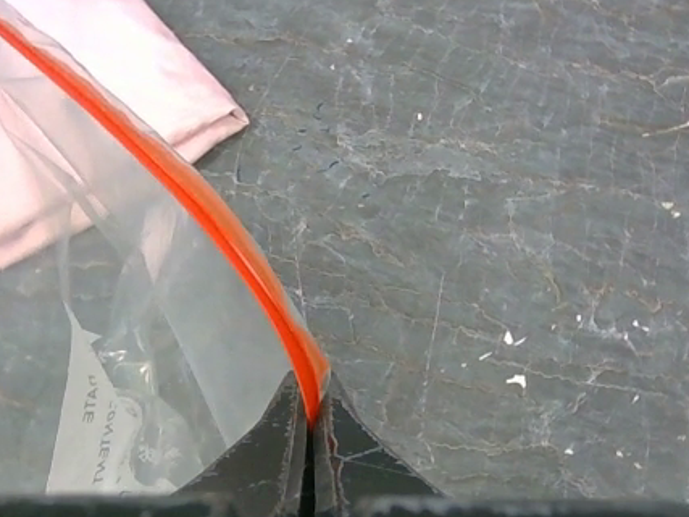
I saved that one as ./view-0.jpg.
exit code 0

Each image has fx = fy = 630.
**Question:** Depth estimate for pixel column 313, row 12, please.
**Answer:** Approx. 46.6 cm.

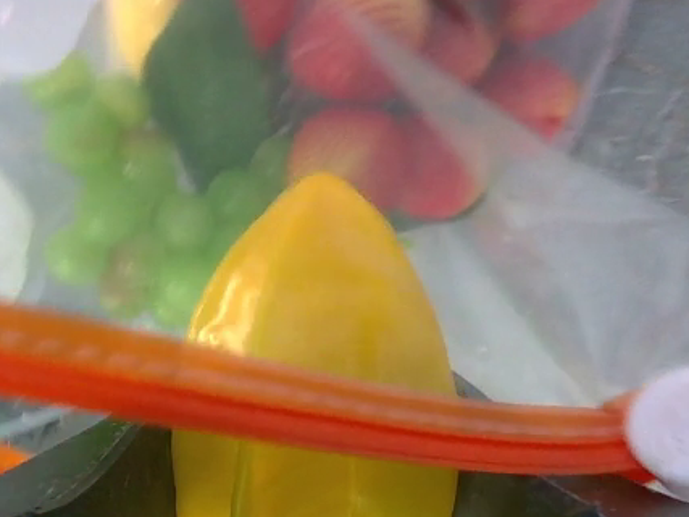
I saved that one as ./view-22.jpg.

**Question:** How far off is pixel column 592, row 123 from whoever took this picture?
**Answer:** Approx. 24.4 cm.

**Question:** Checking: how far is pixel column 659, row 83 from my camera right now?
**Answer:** Approx. 23.2 cm.

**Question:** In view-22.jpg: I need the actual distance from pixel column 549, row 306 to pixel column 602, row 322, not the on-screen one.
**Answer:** Approx. 2.1 cm.

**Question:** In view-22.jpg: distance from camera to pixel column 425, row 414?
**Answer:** Approx. 8.9 cm.

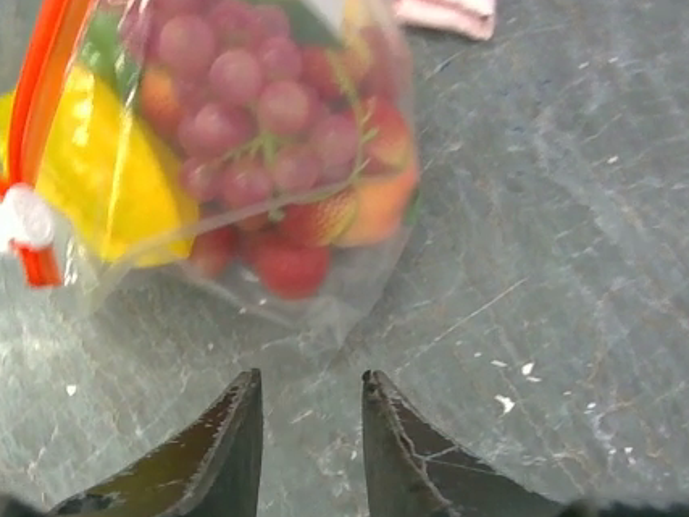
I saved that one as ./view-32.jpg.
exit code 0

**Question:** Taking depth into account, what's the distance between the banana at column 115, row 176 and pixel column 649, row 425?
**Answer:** Approx. 31.6 cm.

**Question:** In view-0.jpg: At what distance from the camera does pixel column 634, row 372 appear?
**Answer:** Approx. 35.2 cm.

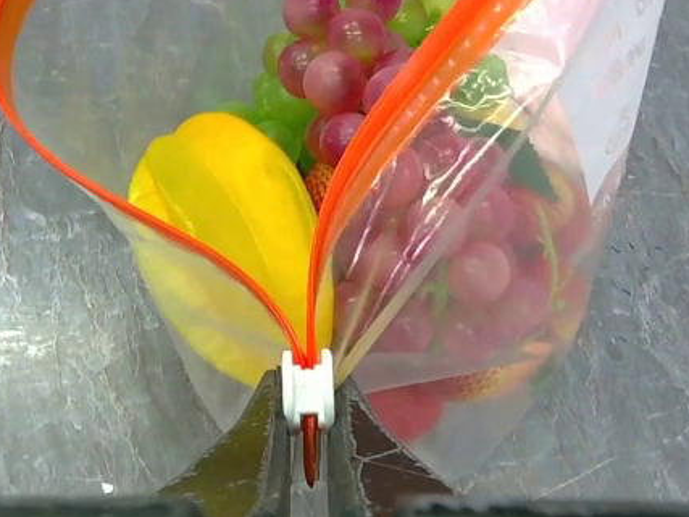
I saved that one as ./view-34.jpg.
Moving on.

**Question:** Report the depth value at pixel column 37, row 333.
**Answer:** Approx. 26.6 cm.

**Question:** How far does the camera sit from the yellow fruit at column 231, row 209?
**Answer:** Approx. 17.2 cm.

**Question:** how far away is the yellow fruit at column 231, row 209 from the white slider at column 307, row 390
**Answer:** Approx. 6.8 cm.

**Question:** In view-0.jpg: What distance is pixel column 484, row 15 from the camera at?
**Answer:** Approx. 45.2 cm.

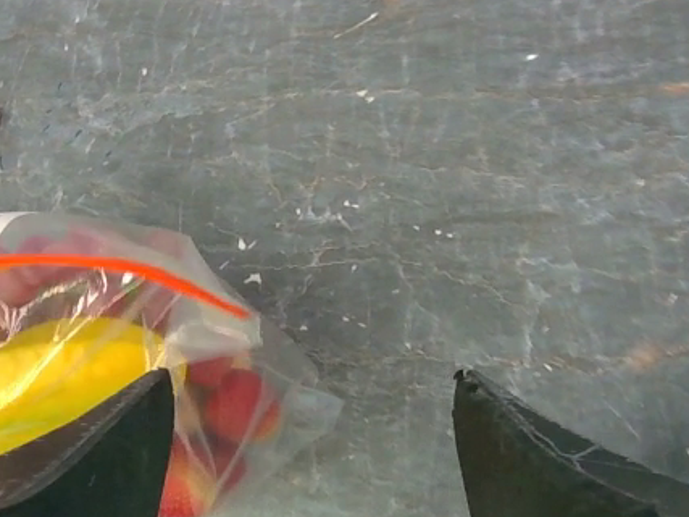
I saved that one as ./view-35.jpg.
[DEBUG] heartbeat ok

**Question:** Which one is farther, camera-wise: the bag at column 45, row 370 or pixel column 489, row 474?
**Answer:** The bag at column 45, row 370.

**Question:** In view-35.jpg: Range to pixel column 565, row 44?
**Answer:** Approx. 41.7 cm.

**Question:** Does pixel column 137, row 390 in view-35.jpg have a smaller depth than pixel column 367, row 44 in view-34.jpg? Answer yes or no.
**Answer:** Yes.

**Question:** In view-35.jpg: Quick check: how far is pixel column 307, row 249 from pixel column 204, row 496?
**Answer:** Approx. 17.9 cm.

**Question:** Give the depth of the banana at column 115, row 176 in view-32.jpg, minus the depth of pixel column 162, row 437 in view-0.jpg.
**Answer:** -13.6 cm.

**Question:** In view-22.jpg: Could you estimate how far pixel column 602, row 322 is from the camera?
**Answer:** Approx. 25.6 cm.

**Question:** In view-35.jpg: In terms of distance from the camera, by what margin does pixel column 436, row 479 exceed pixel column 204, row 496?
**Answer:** Approx. 8.4 cm.

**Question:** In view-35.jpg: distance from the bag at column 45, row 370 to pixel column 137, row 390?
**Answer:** Approx. 11.8 cm.

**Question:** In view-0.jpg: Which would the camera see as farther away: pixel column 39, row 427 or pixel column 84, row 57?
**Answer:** Pixel column 84, row 57.

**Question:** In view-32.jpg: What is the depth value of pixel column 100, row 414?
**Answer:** Approx. 30.7 cm.

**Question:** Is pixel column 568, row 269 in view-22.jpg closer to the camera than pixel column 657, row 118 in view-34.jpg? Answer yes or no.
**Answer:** Yes.

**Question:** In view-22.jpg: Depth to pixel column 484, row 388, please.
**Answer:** Approx. 27.8 cm.

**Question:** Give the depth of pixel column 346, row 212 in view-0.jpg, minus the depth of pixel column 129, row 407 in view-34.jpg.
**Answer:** 13.7 cm.

